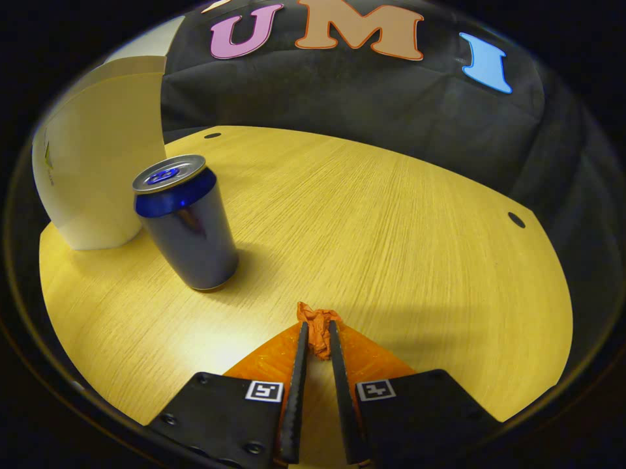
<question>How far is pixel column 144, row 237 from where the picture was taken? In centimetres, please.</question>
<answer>21.0 cm</answer>
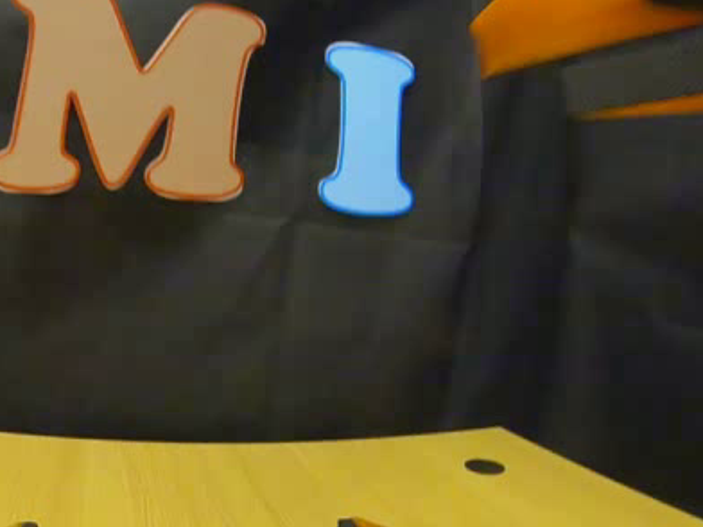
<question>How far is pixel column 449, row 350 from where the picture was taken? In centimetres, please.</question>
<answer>85.6 cm</answer>
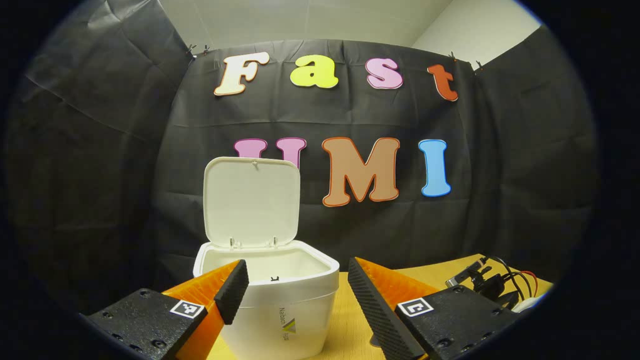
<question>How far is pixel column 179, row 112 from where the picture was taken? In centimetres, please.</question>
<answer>72.2 cm</answer>
